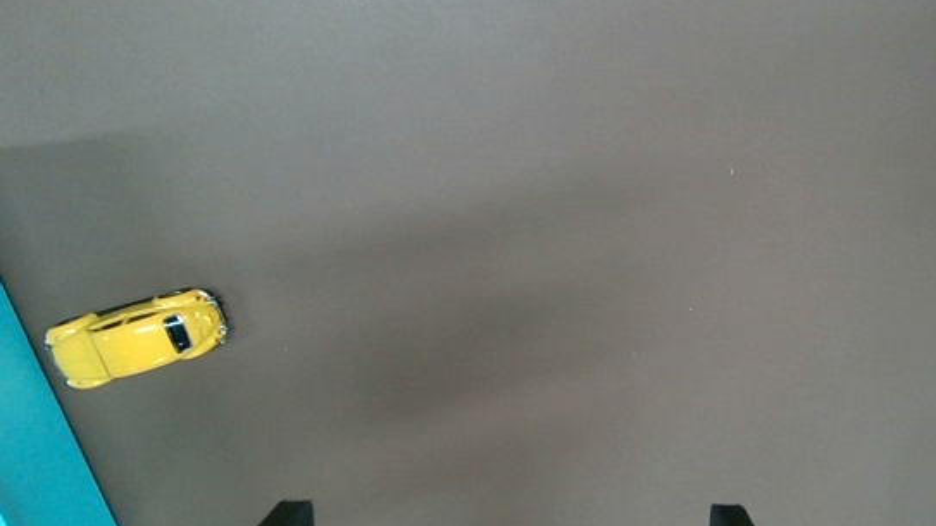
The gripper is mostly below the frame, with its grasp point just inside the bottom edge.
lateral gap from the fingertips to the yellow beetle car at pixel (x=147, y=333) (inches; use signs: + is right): -10.3
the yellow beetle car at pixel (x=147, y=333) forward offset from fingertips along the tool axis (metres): 0.274
